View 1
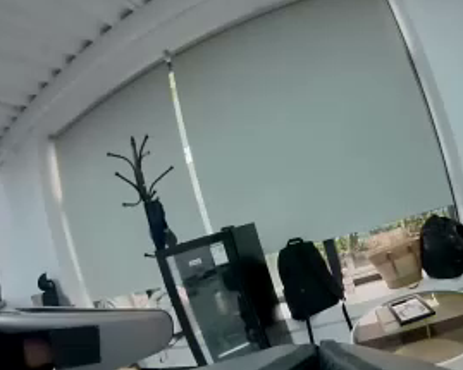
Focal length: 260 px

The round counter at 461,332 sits 0.75 m from the camera.
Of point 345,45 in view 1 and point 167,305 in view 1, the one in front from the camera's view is point 345,45 in view 1.
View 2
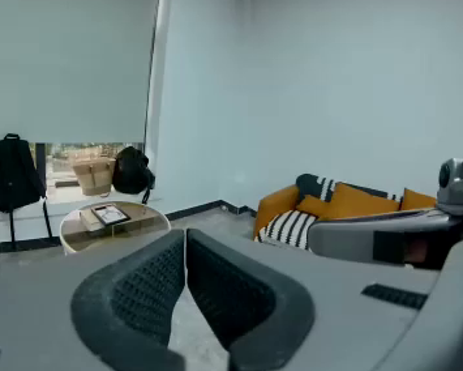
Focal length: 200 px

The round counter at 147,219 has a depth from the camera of 1.27 m.
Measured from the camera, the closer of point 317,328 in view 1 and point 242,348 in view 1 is point 242,348 in view 1.
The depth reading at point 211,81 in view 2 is 1.87 m.
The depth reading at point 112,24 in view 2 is 1.09 m.
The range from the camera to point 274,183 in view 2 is 2.26 m.
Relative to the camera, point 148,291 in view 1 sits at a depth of 2.43 m.
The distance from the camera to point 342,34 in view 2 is 1.50 m.
